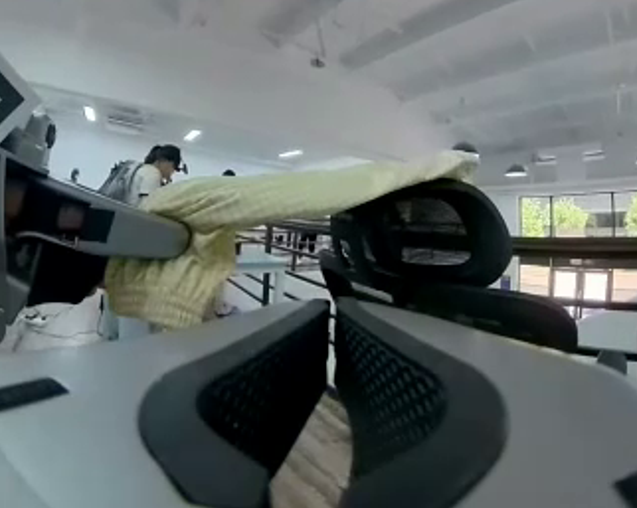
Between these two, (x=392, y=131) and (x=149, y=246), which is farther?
(x=392, y=131)

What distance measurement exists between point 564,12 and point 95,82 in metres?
5.93

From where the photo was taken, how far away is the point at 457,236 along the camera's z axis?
37.4 cm

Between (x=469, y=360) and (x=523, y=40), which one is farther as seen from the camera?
(x=523, y=40)

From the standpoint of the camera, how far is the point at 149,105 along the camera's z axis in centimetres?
335.7

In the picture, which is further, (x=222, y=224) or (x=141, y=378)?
(x=222, y=224)

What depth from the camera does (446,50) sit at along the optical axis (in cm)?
314.1

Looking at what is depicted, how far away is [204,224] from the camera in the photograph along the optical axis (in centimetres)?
19.7

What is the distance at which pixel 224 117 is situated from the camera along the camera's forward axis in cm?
371.8

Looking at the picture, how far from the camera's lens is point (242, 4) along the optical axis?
104.19 inches

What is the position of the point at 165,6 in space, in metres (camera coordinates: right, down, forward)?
(-2.001, -2.847, 2.617)

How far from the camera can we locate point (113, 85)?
3098 mm

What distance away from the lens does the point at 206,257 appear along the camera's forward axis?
199mm

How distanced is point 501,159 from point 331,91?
12.308 ft

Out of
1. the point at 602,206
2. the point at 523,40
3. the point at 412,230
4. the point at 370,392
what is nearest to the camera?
the point at 370,392

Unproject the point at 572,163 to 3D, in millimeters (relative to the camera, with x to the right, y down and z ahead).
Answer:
(4820, -1388, 4380)

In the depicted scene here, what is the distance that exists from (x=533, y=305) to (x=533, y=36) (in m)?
4.19

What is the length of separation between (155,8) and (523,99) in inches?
221.87

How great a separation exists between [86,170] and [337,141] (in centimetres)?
425.3

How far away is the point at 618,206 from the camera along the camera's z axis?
14.032 ft

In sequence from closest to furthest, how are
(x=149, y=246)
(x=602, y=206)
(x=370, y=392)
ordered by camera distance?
1. (x=370, y=392)
2. (x=149, y=246)
3. (x=602, y=206)

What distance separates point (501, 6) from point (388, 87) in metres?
2.35

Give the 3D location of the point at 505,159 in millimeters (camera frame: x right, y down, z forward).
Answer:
(3755, -1700, 5115)
